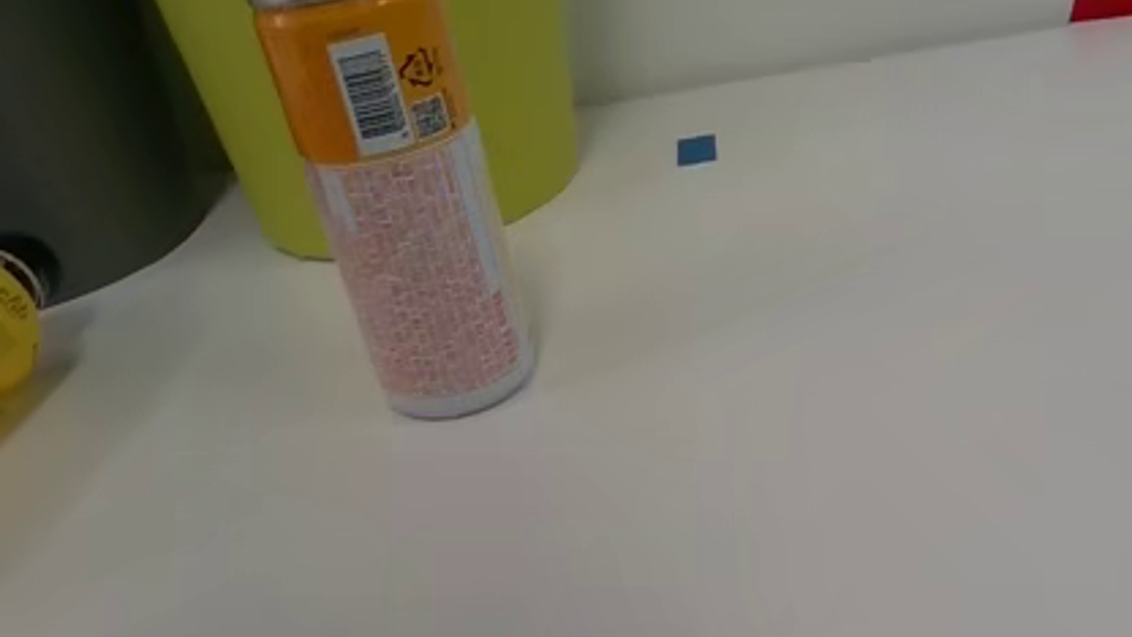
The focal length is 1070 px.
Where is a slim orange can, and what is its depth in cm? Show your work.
Position in the image: (401, 186)
Edges: (319, 210), (484, 164)
Size in the image = sqrt((484 - 319)^2 + (210 - 164)^2) = 171 px
Real size ≈ 5.0 cm
Distance = focal length * real size / size in the image = 1070 * 5.0 / 171 = 31.3 cm
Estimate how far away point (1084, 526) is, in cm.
25.3
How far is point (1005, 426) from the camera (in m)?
0.29
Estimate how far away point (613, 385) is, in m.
0.34
